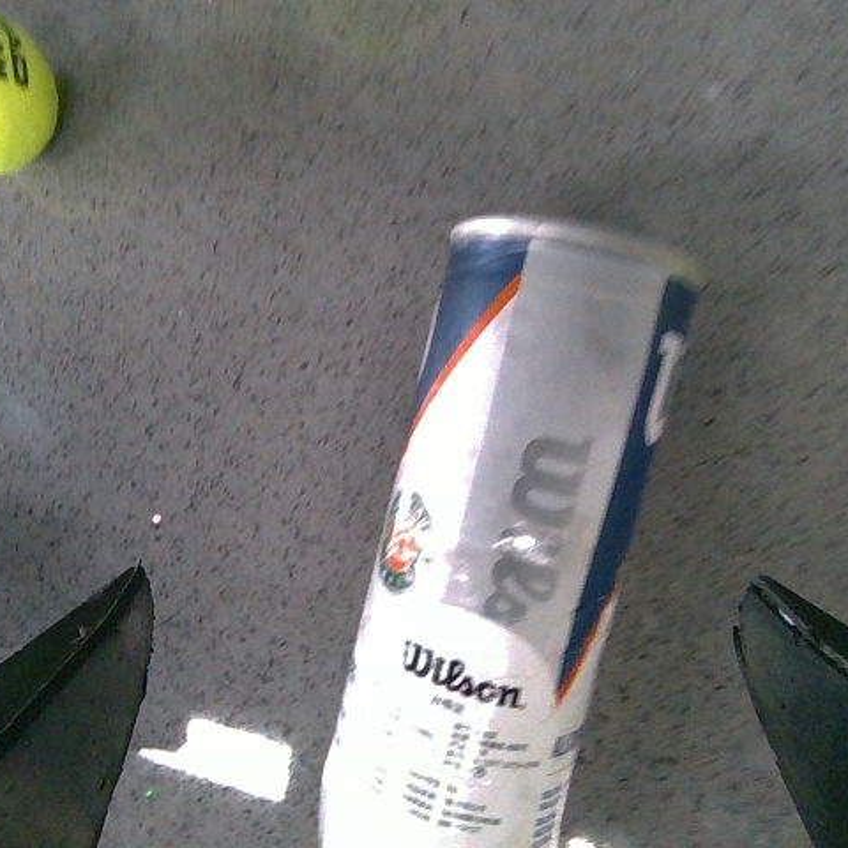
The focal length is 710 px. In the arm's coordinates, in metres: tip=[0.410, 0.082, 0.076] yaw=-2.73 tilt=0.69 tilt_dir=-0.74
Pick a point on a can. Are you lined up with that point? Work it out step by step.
Can: at (559, 327)
Where the gripper would land, going straight down: (509, 551)
Error right in the image ≈ 0.013 m
Error up in the image ≈ 0.058 m
Image right, in the arm's axes = (cos(yaw), sin(yaw)) = (cos(-2.73), sin(-2.73)) = (-0.916, -0.400)
Image up, in the arm's axes = (-sin(yaw), cos(yaw)) = (0.400, -0.916)
Move = error right · image right + error up · image up = 0.013 · (-0.916, -0.400) + 0.058 · (0.400, -0.916) = (0.011, -0.058) m
Goal = tip + move = (0.410, 0.082) + (0.011, -0.058) = (0.421, 0.024) m
Length of the move = √(0.011² + (-0.058)²) = 0.059 m
Lined up (within 0.02 m)? 0.059 ≥ 0.02, so no
